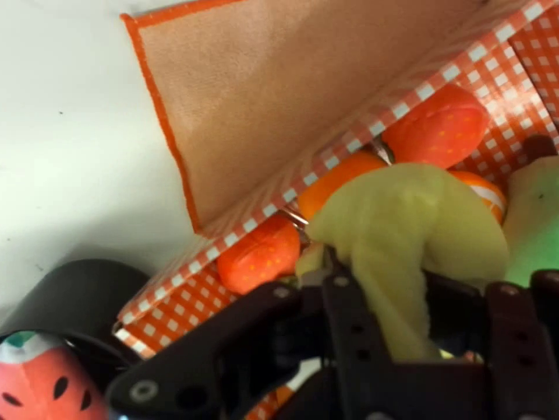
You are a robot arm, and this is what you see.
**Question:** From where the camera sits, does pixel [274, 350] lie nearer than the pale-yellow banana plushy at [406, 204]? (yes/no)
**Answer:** Yes

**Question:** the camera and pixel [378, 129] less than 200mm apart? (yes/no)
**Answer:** Yes

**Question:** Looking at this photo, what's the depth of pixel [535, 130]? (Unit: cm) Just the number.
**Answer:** 25.8

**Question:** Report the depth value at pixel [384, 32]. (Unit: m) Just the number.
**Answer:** 0.240

